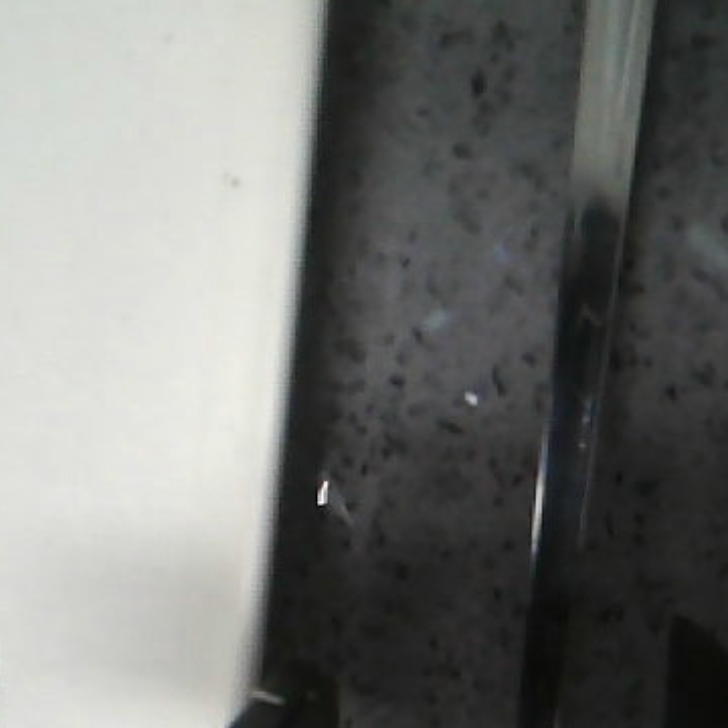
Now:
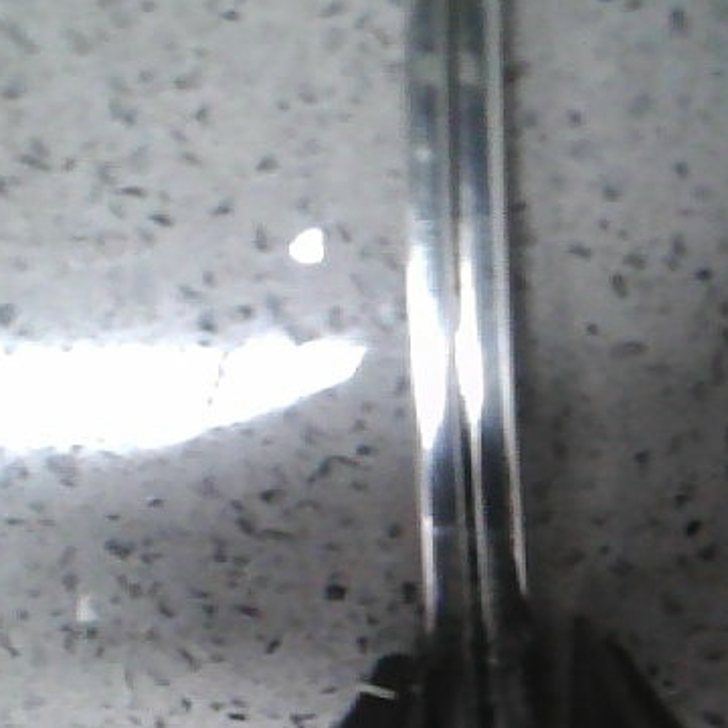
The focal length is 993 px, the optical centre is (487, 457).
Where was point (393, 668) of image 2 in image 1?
on the gripper
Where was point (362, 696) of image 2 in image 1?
on the gripper
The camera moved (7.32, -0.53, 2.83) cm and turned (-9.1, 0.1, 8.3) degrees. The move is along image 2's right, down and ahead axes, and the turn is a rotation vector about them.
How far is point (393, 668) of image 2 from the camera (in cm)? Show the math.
In image 1: it moves with the camera, so can't triangulate
Depth by eye ≈ 11.4 cm
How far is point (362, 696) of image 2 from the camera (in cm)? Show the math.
In image 1: it moves with the camera, so can't triangulate
Depth by eye ≈ 10.1 cm
